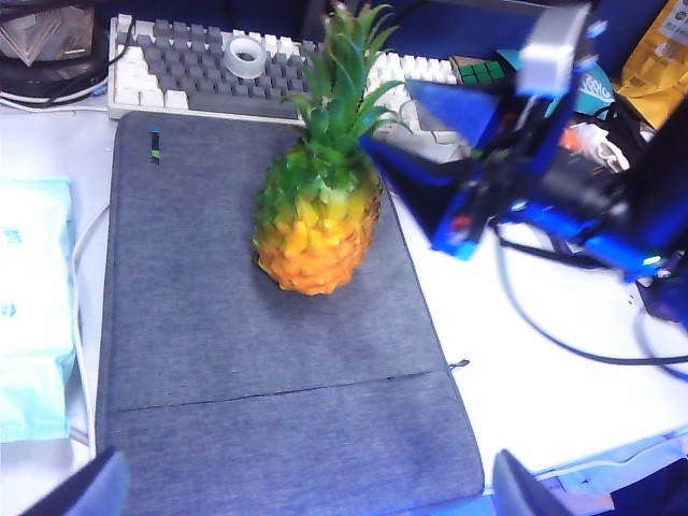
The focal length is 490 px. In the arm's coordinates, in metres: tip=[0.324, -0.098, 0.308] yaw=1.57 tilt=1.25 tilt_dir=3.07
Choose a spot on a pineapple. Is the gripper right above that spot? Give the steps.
Pineapple: at (318, 198)
Where the gripper would land: below the picture
Gap right in the picture ~ 0.014 m
Gap up in the picture ~ 0.228 m
Picture right, in the arm's axes = (cos(yaw), sin(yaw)) = (cos(1.57), sin(1.57)) = (0.001, 1.000)
Picture up, in the arm's axes = (-sin(yaw), cos(yaw)) = (-1.000, 0.001)
Move = gap right * picture right + gap up * picture up = 0.014 * (0.001, 1.000) + 0.228 * (-1.000, 0.001) = (-0.228, 0.014) m
Target = tip + move = (0.324, -0.098) + (-0.228, 0.014) = (0.096, -0.084) m
Length of the move = sqrt((-0.228)**2 + 0.014**2) = 0.228 m
Lined up (within 0.02 m)? 0.228 >= 0.02, so no
